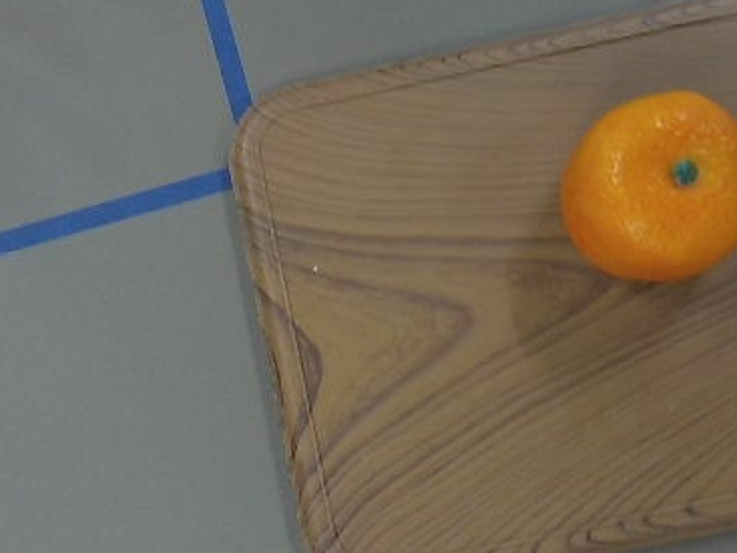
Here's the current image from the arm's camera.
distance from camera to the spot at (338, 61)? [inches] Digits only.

16.2

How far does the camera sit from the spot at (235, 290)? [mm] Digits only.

396

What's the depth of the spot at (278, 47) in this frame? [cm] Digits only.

41.3

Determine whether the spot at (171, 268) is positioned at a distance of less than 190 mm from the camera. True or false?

false

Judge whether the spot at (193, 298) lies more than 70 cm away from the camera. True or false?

false

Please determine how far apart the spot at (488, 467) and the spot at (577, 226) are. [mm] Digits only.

101

